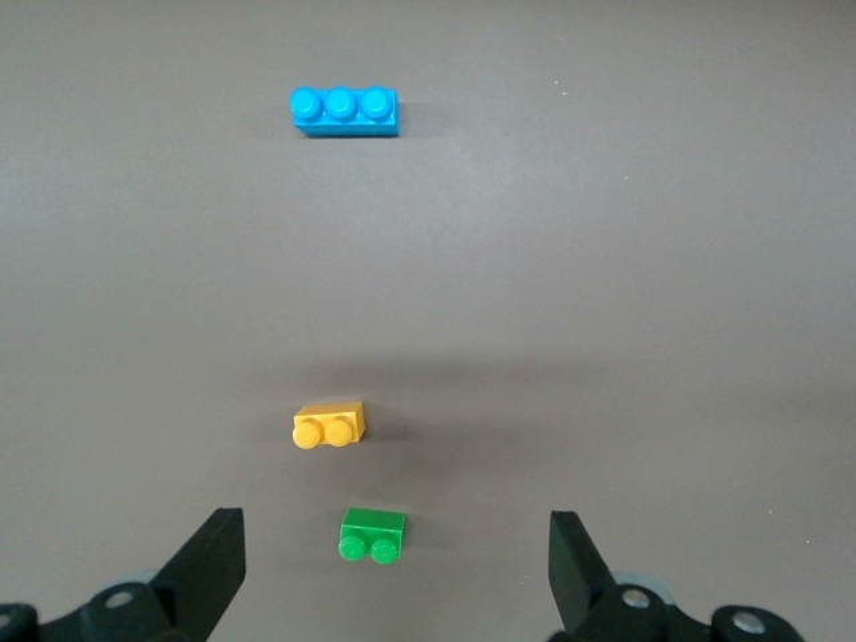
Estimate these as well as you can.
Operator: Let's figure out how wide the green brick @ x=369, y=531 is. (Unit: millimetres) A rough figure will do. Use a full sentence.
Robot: Measured across, the green brick @ x=369, y=531 comes to 62 mm.
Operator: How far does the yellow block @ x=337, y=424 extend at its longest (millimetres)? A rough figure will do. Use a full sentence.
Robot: The maximum extent of the yellow block @ x=337, y=424 is roughly 65 mm.
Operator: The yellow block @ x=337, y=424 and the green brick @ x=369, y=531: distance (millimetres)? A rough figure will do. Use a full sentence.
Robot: Between the yellow block @ x=337, y=424 and the green brick @ x=369, y=531, the distance is 120 mm.
